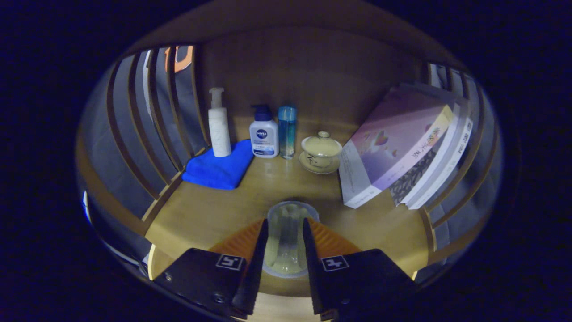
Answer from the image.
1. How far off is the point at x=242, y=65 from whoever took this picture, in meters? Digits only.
0.214
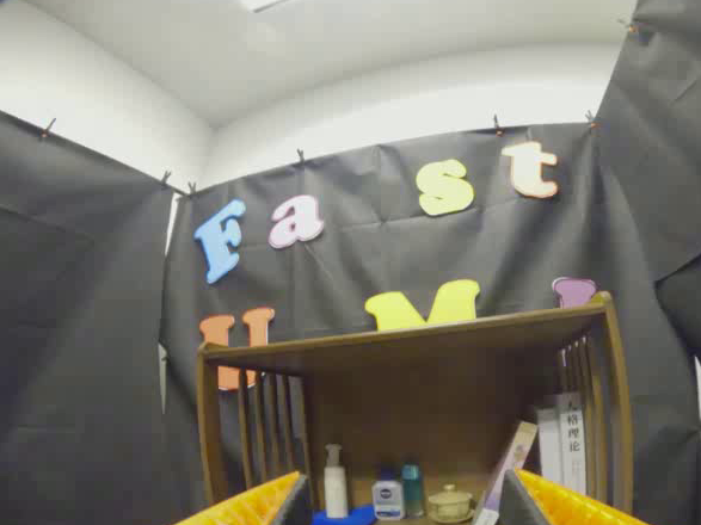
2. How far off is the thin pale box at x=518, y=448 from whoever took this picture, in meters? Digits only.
0.462
